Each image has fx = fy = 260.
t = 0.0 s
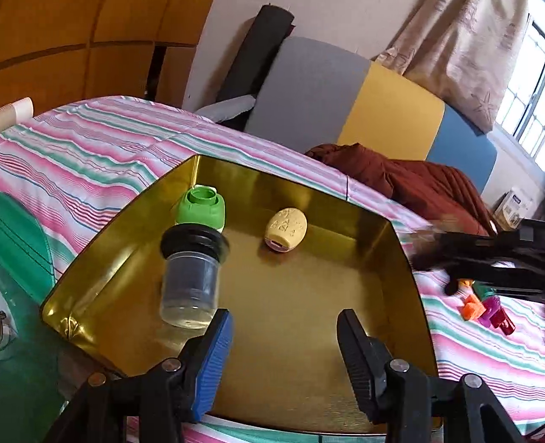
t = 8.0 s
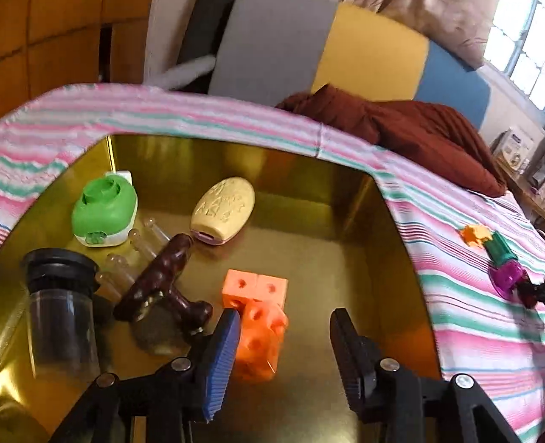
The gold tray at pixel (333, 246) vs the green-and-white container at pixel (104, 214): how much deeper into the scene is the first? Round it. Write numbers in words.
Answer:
seven centimetres
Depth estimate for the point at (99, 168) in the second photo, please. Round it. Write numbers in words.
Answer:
twenty-two centimetres
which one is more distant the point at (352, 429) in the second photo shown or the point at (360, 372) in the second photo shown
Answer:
the point at (352, 429) in the second photo shown
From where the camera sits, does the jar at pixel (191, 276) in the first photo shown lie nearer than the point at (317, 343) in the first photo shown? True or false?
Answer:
true
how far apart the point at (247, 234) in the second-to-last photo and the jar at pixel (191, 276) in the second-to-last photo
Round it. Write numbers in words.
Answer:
thirteen centimetres
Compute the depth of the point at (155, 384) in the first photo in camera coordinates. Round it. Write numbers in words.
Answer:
six centimetres
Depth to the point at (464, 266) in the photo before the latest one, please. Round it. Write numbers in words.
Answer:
eighteen centimetres
